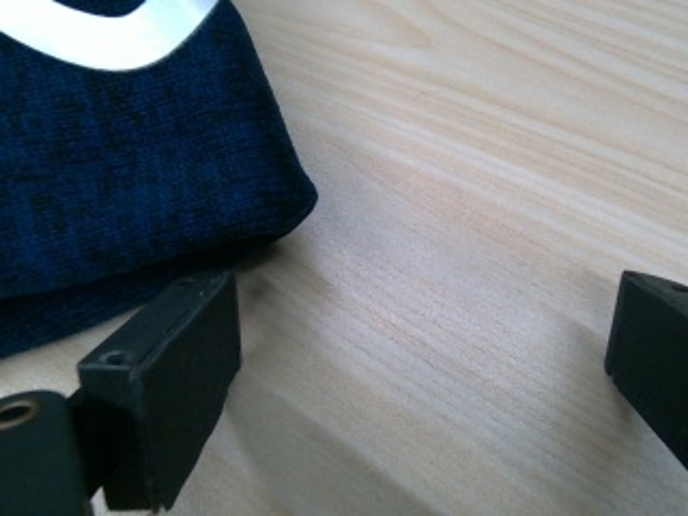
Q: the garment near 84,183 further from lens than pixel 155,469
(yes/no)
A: Yes.
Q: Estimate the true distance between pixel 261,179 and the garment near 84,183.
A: 1.7 inches.
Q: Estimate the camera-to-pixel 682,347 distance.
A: 2.6 inches.
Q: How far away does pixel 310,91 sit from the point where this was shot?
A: 5.7 inches.
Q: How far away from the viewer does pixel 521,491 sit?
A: 3.5 inches.
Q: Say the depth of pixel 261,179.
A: 4.4 inches.
